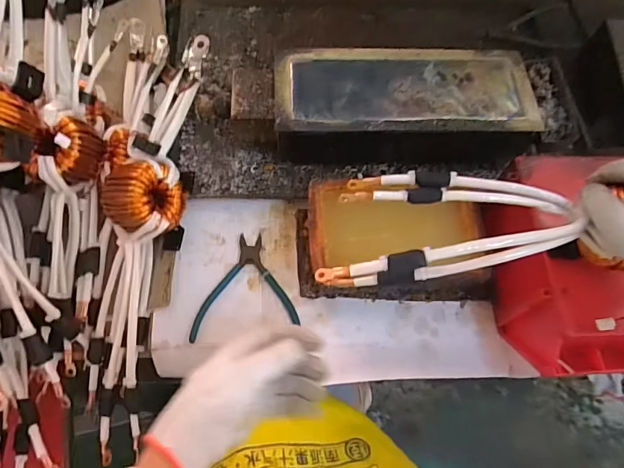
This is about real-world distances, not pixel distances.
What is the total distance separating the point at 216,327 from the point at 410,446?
37.31 inches

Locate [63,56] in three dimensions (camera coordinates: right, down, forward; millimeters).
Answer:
(-295, -212, 521)

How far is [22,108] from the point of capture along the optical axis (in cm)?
44.0

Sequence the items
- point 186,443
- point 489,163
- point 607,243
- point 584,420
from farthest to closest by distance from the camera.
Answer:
point 584,420, point 489,163, point 607,243, point 186,443

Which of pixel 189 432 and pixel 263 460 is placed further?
pixel 263 460

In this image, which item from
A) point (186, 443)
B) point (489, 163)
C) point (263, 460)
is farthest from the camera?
point (489, 163)

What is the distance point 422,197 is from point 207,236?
284 mm

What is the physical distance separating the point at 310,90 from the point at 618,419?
140.9 centimetres

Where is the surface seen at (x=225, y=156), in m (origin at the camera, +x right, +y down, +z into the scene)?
(-0.120, -0.108, 0.612)

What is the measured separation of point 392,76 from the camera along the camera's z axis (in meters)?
0.58

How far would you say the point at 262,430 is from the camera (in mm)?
490

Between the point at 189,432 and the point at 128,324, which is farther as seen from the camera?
the point at 128,324

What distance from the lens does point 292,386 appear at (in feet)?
1.26

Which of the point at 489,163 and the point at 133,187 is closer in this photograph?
the point at 133,187

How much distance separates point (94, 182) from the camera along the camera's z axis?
20.74 inches

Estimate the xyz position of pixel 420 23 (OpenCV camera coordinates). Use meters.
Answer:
(0.187, -0.364, 0.755)

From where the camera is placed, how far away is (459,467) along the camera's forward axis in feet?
4.10

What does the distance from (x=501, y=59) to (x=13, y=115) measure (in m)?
0.60

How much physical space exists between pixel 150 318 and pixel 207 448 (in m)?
0.23

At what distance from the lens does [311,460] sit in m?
0.49

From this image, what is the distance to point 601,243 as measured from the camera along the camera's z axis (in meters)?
0.38

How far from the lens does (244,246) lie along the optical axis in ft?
1.81

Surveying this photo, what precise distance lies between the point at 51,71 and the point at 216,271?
300 mm
